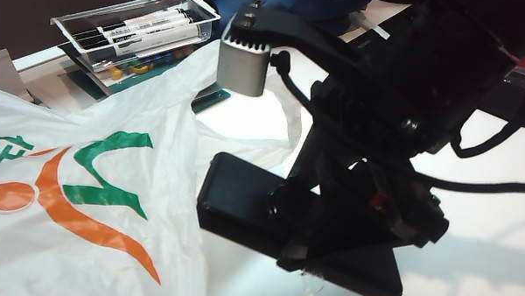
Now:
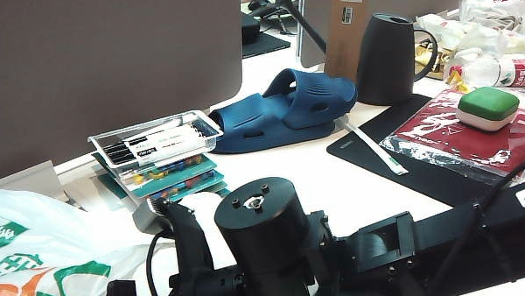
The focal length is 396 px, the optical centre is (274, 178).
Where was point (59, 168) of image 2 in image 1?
[20, 63]
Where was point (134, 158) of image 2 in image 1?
[110, 44]
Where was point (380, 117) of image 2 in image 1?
[401, 14]
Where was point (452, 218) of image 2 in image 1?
moved
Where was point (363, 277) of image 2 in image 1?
moved
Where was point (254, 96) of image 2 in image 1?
out of view
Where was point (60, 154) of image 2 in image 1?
[19, 44]
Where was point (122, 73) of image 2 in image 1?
out of view
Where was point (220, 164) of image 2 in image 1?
hidden
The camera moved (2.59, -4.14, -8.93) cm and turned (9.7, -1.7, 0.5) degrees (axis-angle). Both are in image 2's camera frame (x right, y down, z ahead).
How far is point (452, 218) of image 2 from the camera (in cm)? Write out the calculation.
Same point in image 1: it moved, so can't triangulate
Estimated depth ≈ 26.8 cm
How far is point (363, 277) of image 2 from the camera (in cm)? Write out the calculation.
Same point in image 1: it moved, so can't triangulate
Estimated depth ≈ 26.8 cm
